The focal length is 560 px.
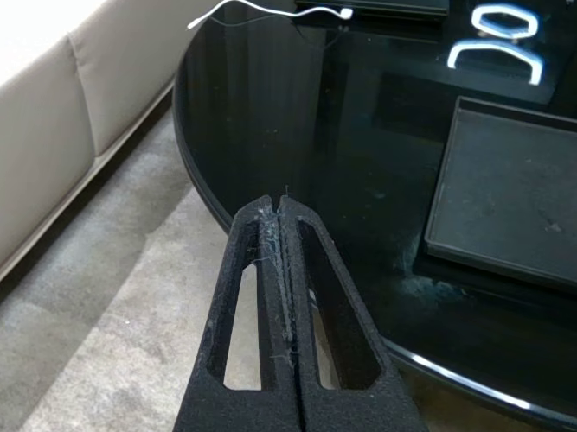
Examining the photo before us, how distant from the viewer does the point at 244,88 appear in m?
0.694

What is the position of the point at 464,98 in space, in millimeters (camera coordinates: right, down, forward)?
(198, -132, 670)

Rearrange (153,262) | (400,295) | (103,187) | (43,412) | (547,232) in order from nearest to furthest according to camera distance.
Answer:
(400,295)
(547,232)
(43,412)
(153,262)
(103,187)

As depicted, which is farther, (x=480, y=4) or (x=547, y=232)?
(x=480, y=4)

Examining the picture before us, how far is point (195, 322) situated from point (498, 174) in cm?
56.5

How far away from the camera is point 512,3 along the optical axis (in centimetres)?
90.5

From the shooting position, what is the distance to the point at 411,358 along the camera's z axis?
0.422 meters

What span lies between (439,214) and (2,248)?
65.8cm

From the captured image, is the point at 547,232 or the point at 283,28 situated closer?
the point at 547,232

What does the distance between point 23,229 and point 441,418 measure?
72.1 cm

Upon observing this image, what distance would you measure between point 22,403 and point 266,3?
0.717m

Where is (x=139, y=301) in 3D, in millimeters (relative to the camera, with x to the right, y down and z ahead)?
(-266, 153, 975)

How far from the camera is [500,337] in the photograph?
0.442 m

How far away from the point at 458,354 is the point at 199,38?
0.557 m

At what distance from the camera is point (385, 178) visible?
1.899ft

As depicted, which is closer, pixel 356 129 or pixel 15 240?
pixel 356 129

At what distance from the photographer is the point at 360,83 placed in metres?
0.712

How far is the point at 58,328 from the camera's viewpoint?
3.011 ft

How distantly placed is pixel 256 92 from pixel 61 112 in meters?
0.406

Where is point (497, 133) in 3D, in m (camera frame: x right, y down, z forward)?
(0.224, -0.088, 0.637)

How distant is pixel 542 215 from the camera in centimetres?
54.5

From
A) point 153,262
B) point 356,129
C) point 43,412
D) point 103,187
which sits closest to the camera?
point 356,129

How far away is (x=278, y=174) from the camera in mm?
575
